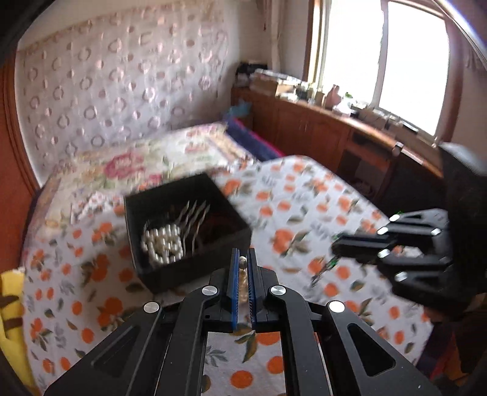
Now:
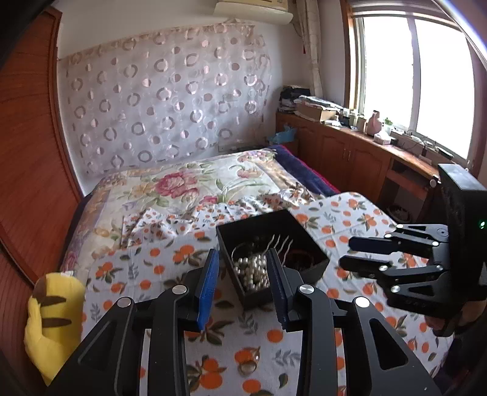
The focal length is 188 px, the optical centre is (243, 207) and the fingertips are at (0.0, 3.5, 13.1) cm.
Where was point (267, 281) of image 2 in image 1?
[168, 256]
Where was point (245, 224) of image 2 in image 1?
[157, 193]
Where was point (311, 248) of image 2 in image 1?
[231, 215]
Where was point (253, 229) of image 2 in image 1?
[167, 198]
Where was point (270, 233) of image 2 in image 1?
[186, 200]
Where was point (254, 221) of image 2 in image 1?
[167, 189]
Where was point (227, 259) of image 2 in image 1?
[128, 232]
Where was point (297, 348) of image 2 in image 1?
[218, 346]
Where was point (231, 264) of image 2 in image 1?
[136, 238]
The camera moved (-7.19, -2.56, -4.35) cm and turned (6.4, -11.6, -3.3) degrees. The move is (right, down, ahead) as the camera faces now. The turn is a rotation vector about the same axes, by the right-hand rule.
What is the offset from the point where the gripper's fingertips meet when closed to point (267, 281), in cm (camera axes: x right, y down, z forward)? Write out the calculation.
Match in image 1: (168, 256)
Lens distortion: too large to triangulate
Depth ≈ 23.5 cm
Right of the camera ≈ 3.2 cm
Down from the camera ≈ 9.9 cm
Offset = (right, down, depth) − fingertips = (3.2, 9.9, 23.5) − (0.0, 3.5, 13.1) = (3.2, 6.4, 10.4) cm
Between the fingers? no
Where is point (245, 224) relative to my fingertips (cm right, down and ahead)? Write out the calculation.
Match in image 1: (157, 193)
Lens distortion: too large to triangulate
Depth ≈ 30.3 cm
Right of the camera = (x − centre x) × depth ÷ focal length = (245 − 243) × 30.3 ÷ 188 = 0.3 cm
Down from the camera = (y − centre y) × depth ÷ focal length = (224 − 207) × 30.3 ÷ 188 = 2.7 cm
Offset = (right, down, depth) − fingertips = (0.3, 2.7, 30.3) − (0.0, 3.5, 13.1) = (0.3, -0.8, 17.2) cm
Between the fingers? no
